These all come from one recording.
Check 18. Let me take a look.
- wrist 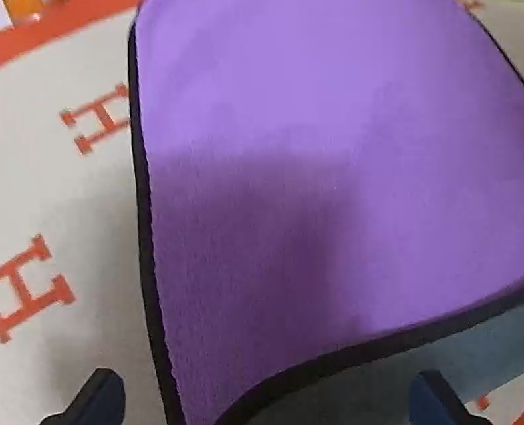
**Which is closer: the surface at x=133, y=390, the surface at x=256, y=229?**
the surface at x=133, y=390

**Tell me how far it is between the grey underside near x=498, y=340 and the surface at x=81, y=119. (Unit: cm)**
25.8 cm

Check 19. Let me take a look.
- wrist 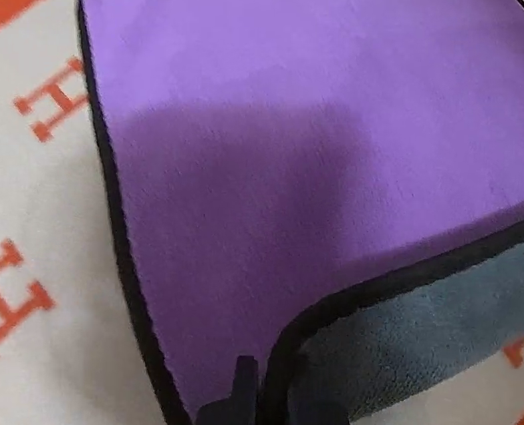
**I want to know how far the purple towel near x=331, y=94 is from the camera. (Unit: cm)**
18.7 cm

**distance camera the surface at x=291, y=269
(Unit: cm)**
15.6 cm

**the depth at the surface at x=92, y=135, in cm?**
18.8 cm

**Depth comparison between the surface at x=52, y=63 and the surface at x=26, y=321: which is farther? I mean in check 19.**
the surface at x=52, y=63

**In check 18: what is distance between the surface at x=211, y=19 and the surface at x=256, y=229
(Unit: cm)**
17.0 cm

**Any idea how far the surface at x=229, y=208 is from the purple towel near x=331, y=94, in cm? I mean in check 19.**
7.4 cm

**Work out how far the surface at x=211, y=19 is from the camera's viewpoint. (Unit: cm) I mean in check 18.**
27.1 cm

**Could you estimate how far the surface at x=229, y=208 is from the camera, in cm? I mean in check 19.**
16.6 cm

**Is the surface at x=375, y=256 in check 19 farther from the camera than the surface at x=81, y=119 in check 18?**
no

